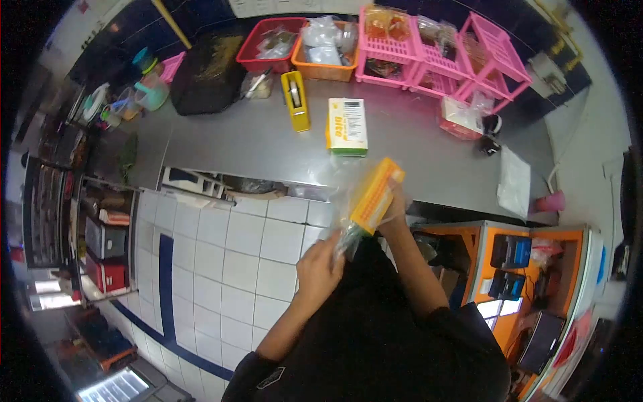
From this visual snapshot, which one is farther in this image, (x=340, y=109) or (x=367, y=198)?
(x=340, y=109)

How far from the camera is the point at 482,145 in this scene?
23.51 inches

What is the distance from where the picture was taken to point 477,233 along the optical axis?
0.618 meters

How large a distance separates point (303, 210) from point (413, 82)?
42.88 inches

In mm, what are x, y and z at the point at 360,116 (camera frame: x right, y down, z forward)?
(111, -244, 564)

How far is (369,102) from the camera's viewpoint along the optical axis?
0.706 m

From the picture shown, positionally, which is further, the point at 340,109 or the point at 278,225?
the point at 278,225

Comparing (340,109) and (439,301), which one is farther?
(340,109)

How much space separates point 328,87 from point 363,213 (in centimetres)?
66.1

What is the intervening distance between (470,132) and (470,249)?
0.448 m

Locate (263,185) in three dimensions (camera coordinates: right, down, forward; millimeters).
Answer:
(-312, -75, 1057)

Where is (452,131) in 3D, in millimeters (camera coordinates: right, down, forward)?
(447, -234, 582)

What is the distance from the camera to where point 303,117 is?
630mm

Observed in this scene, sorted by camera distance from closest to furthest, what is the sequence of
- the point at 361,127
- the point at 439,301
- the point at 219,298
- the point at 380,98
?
the point at 439,301 < the point at 361,127 < the point at 380,98 < the point at 219,298

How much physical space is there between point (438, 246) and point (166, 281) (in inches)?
89.44

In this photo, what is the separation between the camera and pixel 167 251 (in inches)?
57.90

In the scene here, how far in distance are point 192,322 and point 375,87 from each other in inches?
87.89

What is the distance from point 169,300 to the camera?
1.406 m

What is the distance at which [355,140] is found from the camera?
55.5 centimetres

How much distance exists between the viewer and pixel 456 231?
0.779m

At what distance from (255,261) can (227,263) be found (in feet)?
0.809

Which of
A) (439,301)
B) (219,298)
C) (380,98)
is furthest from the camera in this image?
(219,298)

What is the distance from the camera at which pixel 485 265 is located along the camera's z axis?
555 mm
